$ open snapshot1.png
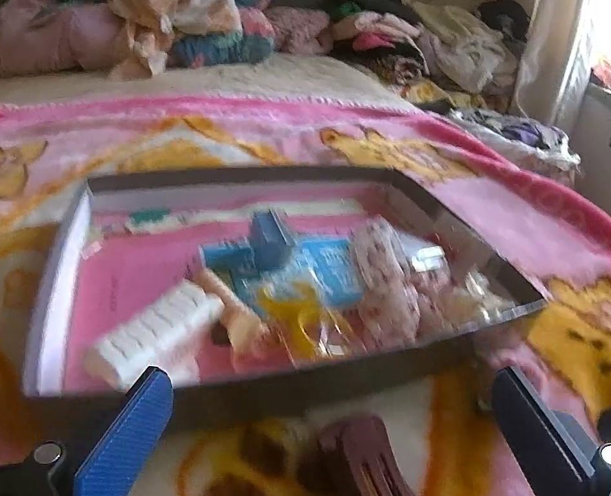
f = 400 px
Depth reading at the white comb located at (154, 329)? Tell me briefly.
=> Close to 16.9 centimeters.
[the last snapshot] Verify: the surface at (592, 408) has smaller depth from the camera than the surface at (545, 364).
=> Yes.
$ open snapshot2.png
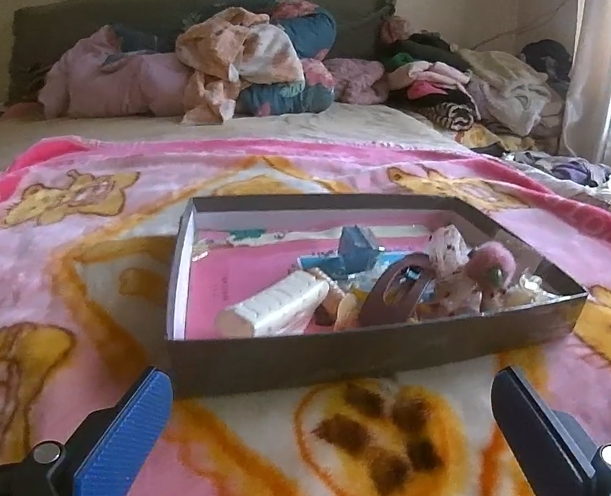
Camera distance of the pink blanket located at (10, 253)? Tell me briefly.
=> About 32.3 centimeters from the camera.
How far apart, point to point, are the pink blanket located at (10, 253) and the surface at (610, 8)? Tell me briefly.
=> Looks like 216.5 centimeters.
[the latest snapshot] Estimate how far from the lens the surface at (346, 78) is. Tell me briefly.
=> It's about 161.4 centimeters away.
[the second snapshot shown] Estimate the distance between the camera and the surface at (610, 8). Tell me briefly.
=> About 113.4 centimeters from the camera.
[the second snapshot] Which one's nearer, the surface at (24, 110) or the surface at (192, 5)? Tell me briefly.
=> The nearer one is the surface at (24, 110).
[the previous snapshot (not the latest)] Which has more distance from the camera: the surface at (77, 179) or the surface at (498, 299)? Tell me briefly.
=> The farther one is the surface at (77, 179).
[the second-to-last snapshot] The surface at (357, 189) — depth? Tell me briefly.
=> 39.2 centimeters from the camera.
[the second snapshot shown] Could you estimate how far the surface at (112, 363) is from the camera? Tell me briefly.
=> Depth: 21.8 centimeters.
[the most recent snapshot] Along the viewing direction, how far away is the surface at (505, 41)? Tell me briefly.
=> Roughly 202.7 centimeters.
